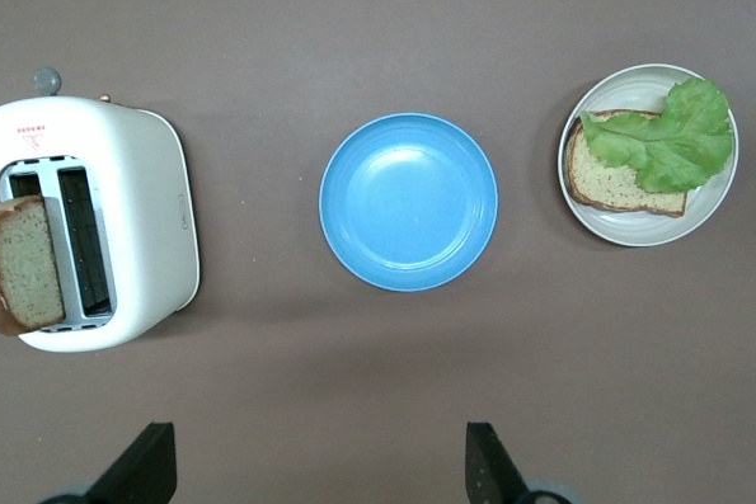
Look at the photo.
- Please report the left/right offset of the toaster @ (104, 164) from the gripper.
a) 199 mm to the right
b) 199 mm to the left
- b)
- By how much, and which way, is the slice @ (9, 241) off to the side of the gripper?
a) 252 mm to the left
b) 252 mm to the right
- a)
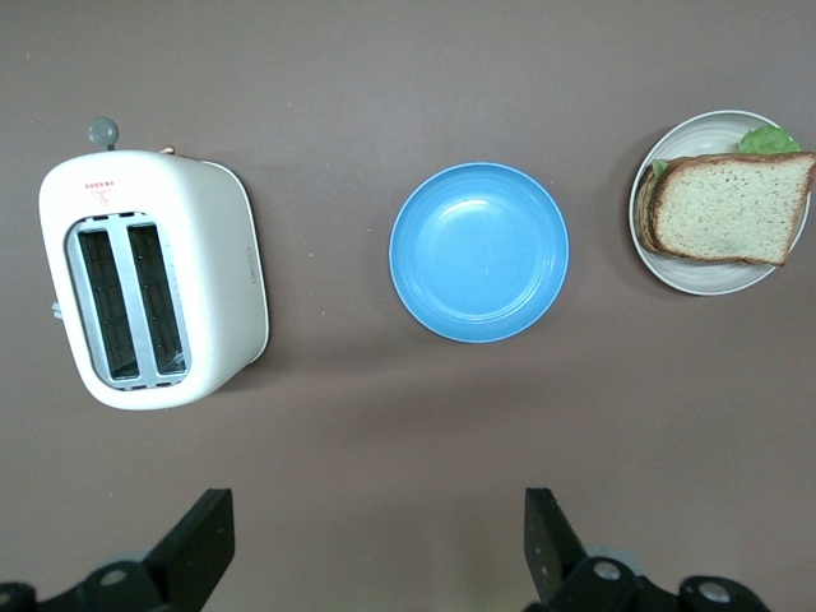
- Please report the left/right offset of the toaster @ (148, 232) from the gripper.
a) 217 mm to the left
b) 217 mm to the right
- a)
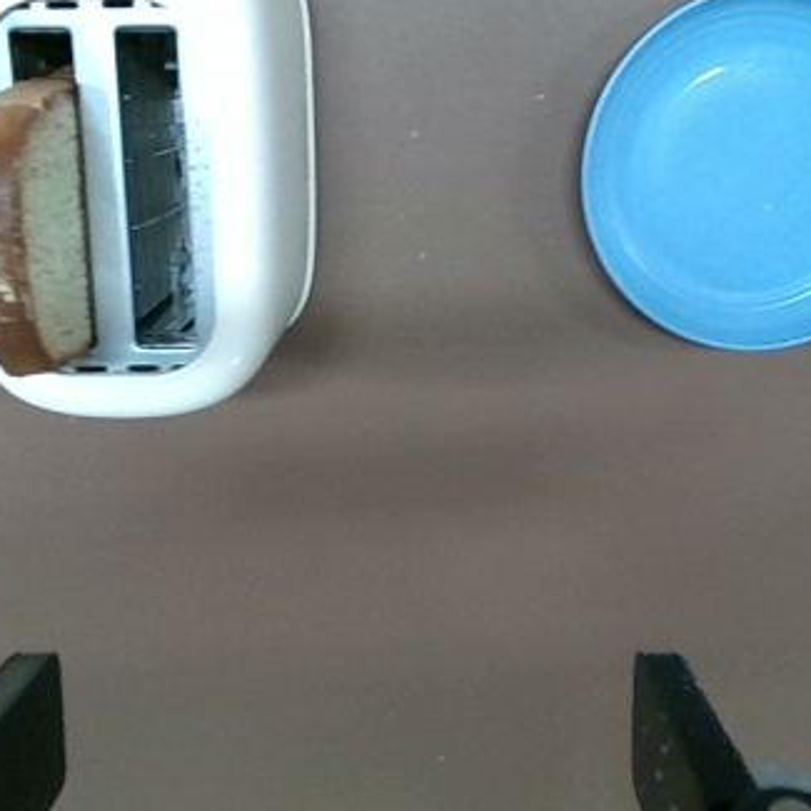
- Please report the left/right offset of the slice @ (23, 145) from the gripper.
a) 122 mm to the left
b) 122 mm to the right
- a)
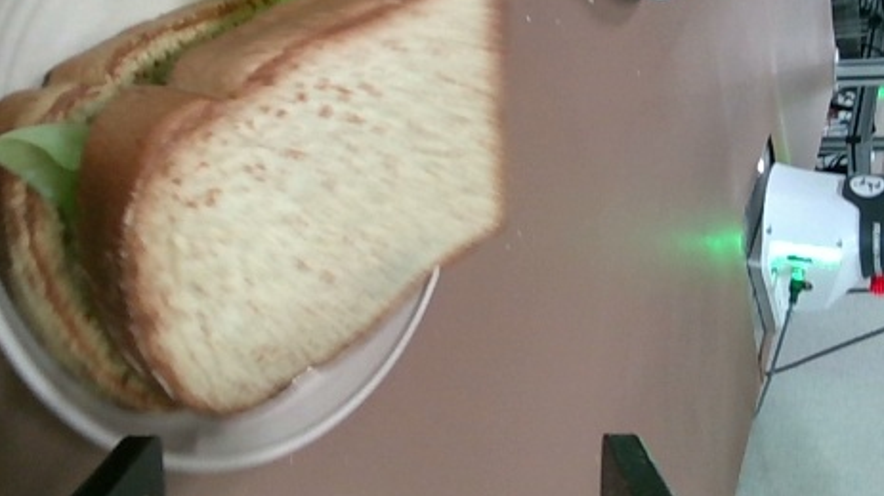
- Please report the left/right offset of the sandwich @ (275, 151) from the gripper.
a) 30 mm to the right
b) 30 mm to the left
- b)
